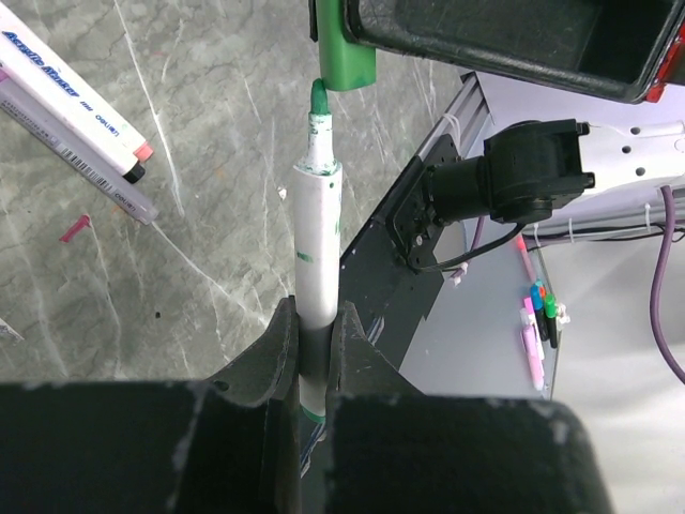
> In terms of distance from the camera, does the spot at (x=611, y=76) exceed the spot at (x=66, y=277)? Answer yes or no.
no
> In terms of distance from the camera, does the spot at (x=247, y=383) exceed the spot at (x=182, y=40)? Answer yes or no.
no
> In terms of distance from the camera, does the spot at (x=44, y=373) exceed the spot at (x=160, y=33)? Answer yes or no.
no
